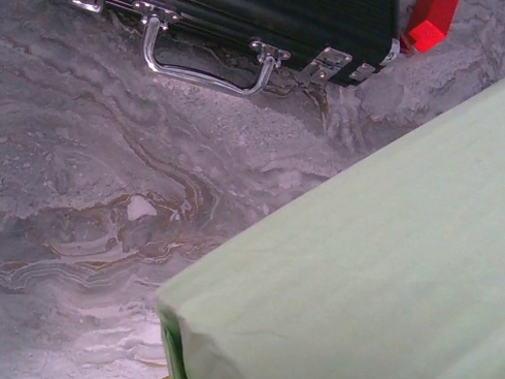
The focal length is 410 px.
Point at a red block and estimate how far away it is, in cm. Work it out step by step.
Location: (430, 22)
Endpoints: (412, 13), (449, 26)
Size in the image = √((449 − 412)² + (26 − 13)²) = 39 px
True size ≈ 3.9 cm
Distance = focal length × true size ÷ size in the image = 410 × 3.9 ÷ 39 = 41.0 cm
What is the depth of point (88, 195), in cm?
28.8
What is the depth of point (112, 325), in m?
0.282
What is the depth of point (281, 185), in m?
0.346
